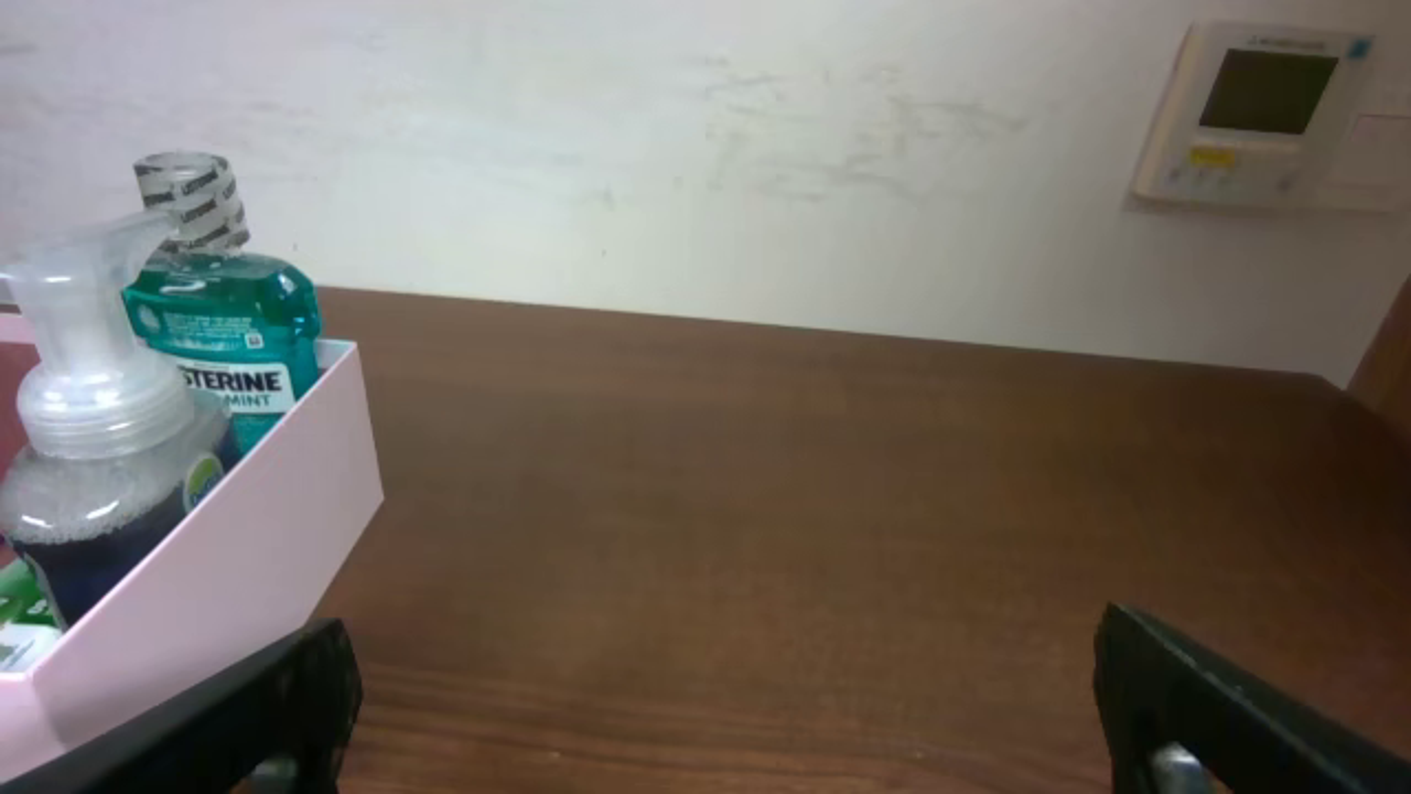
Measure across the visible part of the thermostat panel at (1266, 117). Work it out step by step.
Actual size ≈ 13.8 cm
Opposite edges: (1160, 108), (1347, 125)
Size in the image = √((1347 − 1160)² + (125 − 108)²) = 188 px
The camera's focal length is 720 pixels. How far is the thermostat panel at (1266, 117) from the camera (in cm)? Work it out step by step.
Depth = focal length × actual size ÷ size in the image = 720 × 13.8 ÷ 188 = 52.9 cm
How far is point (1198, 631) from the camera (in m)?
0.347
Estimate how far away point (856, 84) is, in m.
0.534
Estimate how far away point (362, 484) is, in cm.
35.0
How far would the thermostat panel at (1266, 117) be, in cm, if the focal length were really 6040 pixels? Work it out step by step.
Depth = focal length × actual size ÷ size in the image = 6040 × 13.8 ÷ 188 = 443.4 cm
